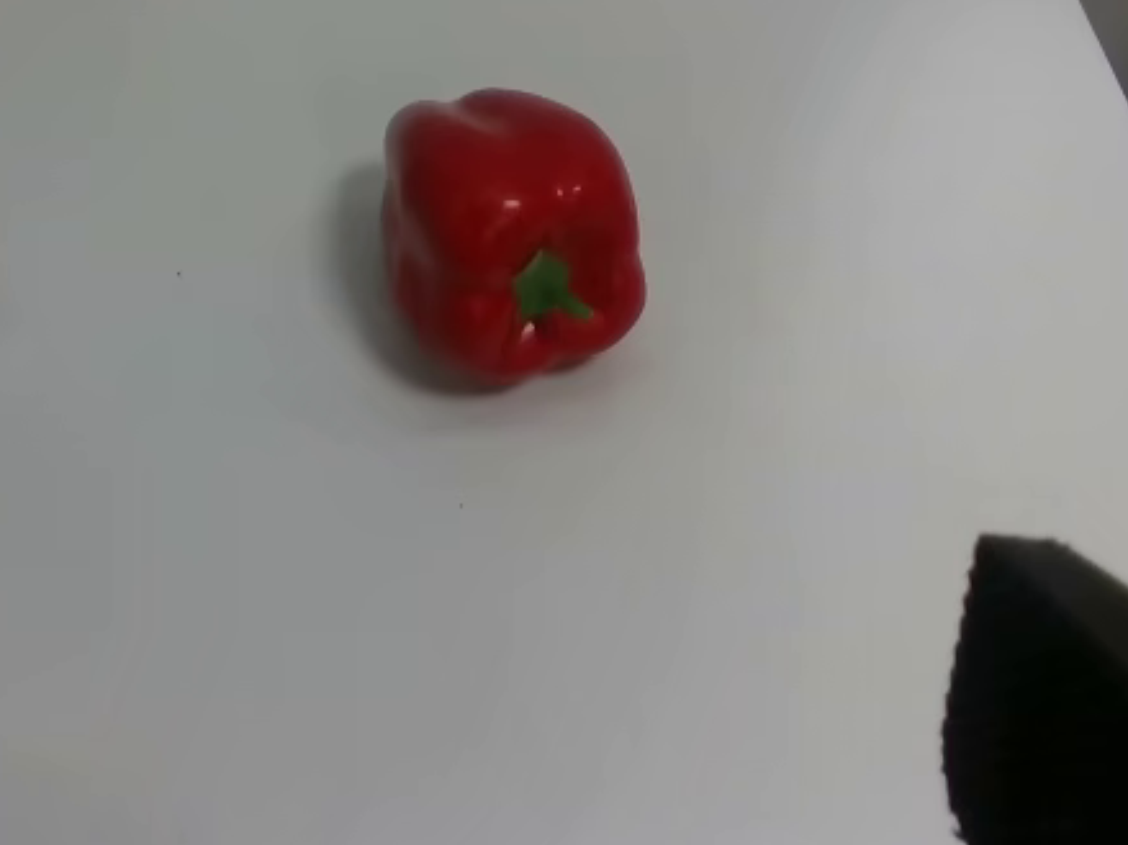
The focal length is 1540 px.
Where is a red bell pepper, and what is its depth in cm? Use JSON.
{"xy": [512, 260], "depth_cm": 43.5}
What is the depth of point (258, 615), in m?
0.418
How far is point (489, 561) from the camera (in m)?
0.428
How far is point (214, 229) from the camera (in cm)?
50.6
